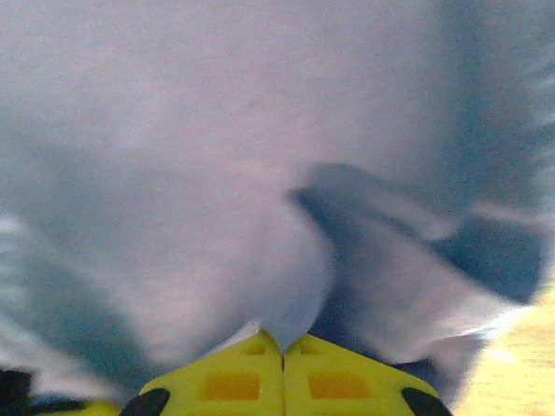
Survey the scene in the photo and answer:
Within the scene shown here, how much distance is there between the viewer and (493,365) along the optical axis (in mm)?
136

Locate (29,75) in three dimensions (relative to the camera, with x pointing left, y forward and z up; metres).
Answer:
(0.135, 0.197, 0.072)

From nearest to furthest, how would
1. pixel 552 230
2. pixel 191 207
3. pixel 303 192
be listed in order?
pixel 552 230, pixel 303 192, pixel 191 207

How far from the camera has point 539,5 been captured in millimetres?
107

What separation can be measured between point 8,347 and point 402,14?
34.2 cm

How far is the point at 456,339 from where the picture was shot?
0.449 ft

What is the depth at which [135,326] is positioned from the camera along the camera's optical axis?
0.213 meters

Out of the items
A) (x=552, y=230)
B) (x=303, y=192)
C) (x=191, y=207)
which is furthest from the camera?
(x=191, y=207)

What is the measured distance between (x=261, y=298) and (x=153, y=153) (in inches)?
3.40

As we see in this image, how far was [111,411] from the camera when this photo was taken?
193mm

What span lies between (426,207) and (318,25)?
0.252 feet

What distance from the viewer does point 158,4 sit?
0.156m

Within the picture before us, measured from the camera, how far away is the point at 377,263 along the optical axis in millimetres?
142

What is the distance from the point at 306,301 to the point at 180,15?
0.434 ft

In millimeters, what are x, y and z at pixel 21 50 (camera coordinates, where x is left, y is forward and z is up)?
(137, 195, 84)

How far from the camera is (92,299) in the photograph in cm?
22.3

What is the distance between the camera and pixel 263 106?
0.486ft

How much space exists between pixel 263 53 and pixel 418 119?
64 mm

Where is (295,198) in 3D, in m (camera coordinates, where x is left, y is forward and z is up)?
(-0.008, 0.152, 0.004)

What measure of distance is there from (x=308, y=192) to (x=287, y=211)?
0.51 inches

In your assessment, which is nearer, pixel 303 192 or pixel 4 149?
pixel 303 192

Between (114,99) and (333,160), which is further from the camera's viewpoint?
(114,99)
